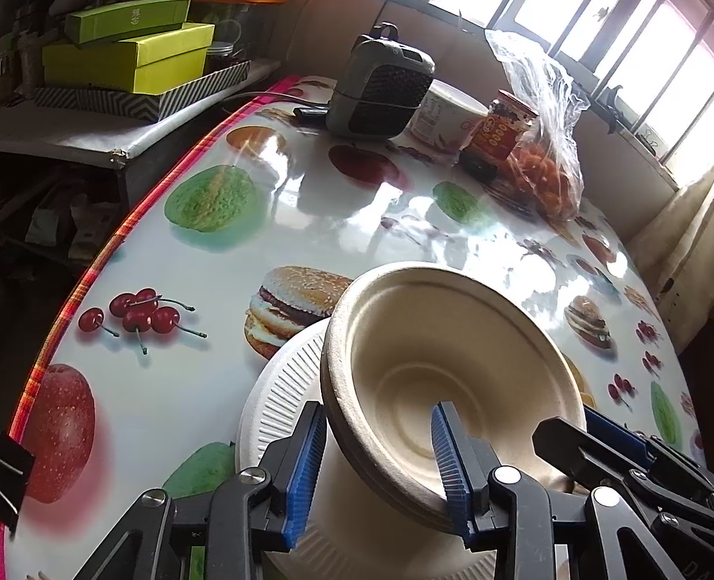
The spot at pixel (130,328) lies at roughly 16.9 cm from the camera.
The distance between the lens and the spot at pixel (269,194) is 28.0 cm.
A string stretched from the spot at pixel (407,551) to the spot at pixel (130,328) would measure 19.1 cm.
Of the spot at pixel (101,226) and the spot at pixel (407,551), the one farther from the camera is the spot at pixel (101,226).
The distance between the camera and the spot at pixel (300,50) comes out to 57.9 cm.
